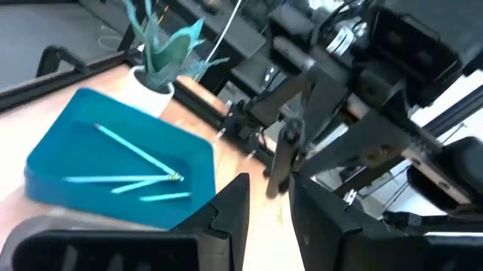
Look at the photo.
* **EE-frame delta to the light blue pencil located at 183,195:** 0.12 metres left, 0.20 metres down and 0.30 metres forward
